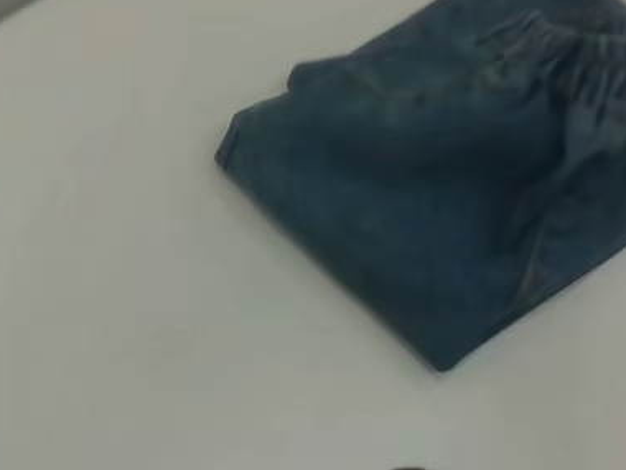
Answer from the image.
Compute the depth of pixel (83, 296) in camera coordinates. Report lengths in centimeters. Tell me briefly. Roughly 63.8 centimetres from the viewpoint.
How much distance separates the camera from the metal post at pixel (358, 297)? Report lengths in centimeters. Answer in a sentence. There isn't a metal post in this view.
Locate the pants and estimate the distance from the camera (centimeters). (475, 183), 63.2 centimetres
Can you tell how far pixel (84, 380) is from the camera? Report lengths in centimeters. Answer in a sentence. It's 61.3 centimetres away.
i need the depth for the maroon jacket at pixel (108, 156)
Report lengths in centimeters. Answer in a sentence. I don't see any maroon jacket in this image.
